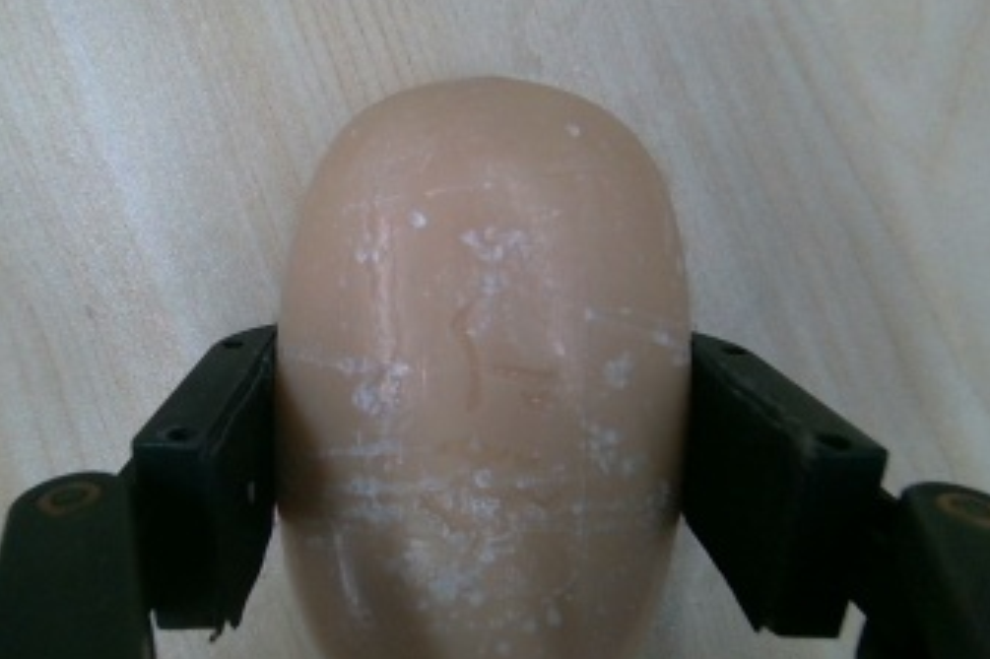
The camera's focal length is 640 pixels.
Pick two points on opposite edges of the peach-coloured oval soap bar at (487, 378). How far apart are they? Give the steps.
Actual size ≈ 5.0 cm
Edges: (279, 378), (687, 378)
Apparent size = 687 - 279 = 408 px
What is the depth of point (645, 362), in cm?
7.4
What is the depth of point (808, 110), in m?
0.105
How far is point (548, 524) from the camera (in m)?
0.070
